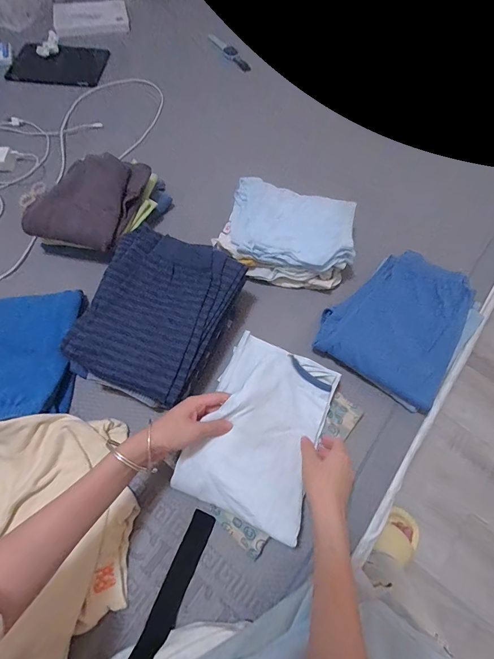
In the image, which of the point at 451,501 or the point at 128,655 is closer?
the point at 128,655

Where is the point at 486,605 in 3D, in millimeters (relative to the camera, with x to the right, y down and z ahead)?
(580, 668, 817)

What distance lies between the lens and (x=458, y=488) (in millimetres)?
935

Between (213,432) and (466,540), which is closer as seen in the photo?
(213,432)

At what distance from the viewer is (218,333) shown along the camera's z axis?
584 mm

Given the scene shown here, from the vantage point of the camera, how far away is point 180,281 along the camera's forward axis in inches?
21.25

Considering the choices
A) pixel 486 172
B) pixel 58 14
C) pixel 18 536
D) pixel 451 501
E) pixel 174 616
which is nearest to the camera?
pixel 18 536

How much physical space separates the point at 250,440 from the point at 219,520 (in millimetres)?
127

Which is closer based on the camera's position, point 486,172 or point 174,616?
point 174,616

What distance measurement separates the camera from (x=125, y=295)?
1.704ft

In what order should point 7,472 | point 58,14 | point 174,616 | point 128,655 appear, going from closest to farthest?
point 128,655 → point 174,616 → point 7,472 → point 58,14

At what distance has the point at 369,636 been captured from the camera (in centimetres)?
33.1

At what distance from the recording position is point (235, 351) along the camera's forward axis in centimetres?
54.9

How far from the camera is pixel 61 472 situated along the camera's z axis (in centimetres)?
48.2

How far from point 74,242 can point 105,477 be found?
1.579ft

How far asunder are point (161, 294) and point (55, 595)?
414mm

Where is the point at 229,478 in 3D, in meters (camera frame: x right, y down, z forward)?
(-0.024, 0.198, 0.447)

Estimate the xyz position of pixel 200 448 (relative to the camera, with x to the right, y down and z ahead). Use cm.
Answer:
(-6.0, 15.6, 44.3)

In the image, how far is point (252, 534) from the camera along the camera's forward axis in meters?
0.451

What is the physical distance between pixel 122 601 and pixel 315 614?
0.266m

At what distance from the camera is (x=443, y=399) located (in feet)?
1.845

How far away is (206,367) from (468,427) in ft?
2.839

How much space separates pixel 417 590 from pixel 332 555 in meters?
0.798
